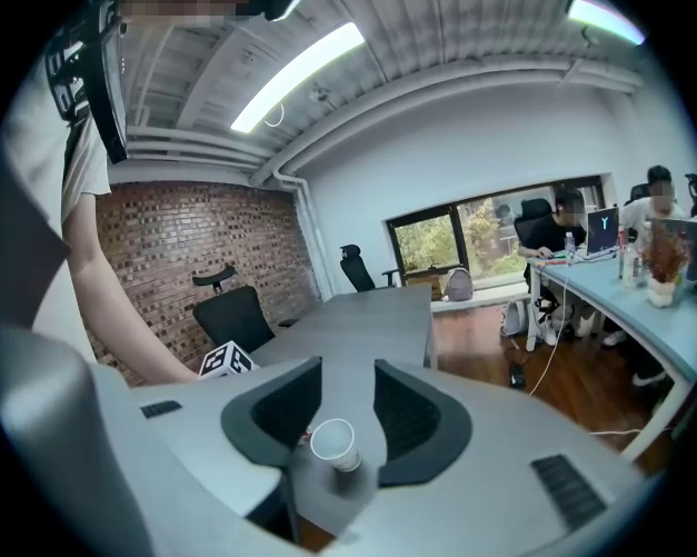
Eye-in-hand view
<question>Camera distance of the surface at (x=490, y=330)? Use a full sentence.</question>
<answer>The depth at the surface at (x=490, y=330) is 4.3 feet.</answer>
<question>the surface at (x=378, y=261) or the surface at (x=197, y=248) nearer to camera
Use a full sentence.</question>
<answer>Checking the surface at (x=378, y=261) against the surface at (x=197, y=248), the one with less depth is the surface at (x=197, y=248).</answer>
<question>Work out how far the surface at (x=367, y=337) is from the surface at (x=347, y=247). Use a full sentence.</question>
<answer>The estimated distance from the surface at (x=347, y=247) to the surface at (x=367, y=337) is 4.2 feet.</answer>
